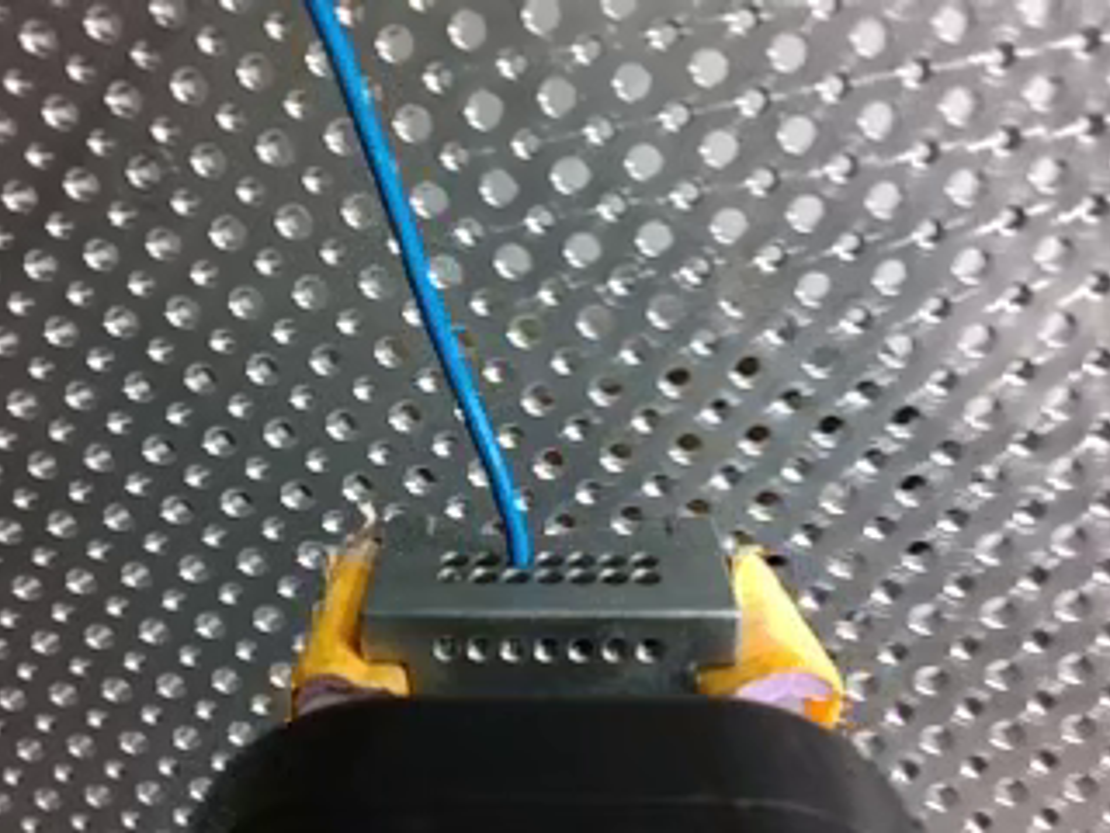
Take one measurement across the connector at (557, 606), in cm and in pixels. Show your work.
True size ≈ 4.1 cm
Edges: (362, 604), (737, 609)
Size in the image = sqrt((737 - 362)^2 + (609 - 604)^2) = 375 px
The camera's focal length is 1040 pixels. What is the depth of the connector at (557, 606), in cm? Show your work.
Distance = focal length * true size / size in the image = 1040 * 4.1 / 375 = 11.4 cm
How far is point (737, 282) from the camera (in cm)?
28.4
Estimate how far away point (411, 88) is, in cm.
28.1
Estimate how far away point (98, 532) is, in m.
0.335
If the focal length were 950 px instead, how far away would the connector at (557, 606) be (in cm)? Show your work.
Distance = focal length * true size / size in the image = 950 * 4.1 / 375 = 10.4 cm
